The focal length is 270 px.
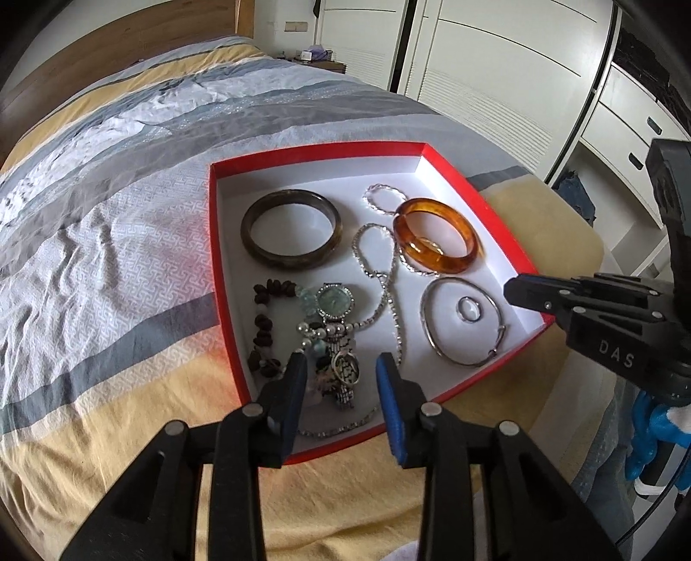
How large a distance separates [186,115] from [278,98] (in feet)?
0.56

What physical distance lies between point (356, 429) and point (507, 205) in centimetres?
27.4

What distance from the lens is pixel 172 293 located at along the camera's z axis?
0.15m

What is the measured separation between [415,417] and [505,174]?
374 mm

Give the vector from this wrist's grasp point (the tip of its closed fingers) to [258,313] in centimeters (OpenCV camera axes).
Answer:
(-4.8, -2.1, 1.9)

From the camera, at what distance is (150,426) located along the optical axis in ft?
0.34

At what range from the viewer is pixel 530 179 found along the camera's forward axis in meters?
0.32

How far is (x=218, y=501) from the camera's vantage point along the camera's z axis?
0.131 ft

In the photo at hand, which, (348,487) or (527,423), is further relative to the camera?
(527,423)

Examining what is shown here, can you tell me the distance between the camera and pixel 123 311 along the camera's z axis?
0.447ft

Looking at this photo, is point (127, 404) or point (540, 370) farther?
point (540, 370)

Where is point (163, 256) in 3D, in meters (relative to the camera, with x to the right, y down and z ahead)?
(-0.132, -0.025, 0.163)

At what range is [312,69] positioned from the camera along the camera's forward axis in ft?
1.92

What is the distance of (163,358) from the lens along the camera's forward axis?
0.13 metres

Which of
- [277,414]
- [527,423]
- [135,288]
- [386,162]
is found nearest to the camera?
[277,414]

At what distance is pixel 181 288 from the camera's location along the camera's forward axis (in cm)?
15.2

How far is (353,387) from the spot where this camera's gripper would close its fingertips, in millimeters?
20

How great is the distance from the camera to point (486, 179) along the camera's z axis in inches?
10.76

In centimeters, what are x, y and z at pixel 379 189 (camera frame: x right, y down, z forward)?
(3.5, -9.3, 23.0)

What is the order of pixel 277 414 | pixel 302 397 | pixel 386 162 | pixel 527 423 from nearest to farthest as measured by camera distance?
pixel 277 414, pixel 302 397, pixel 527 423, pixel 386 162

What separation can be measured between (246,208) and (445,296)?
0.17 meters

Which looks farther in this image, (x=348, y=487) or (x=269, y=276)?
(x=269, y=276)

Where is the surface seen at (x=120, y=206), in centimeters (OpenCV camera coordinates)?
(-22.3, -8.5, 18.8)

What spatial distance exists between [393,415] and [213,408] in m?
0.10

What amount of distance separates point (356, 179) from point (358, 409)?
0.641 ft

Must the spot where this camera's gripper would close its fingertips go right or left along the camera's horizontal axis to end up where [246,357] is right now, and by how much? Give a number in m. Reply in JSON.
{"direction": "left", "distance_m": 0.050}

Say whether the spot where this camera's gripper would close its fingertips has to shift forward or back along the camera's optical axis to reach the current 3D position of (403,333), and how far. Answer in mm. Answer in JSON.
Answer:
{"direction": "forward", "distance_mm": 30}
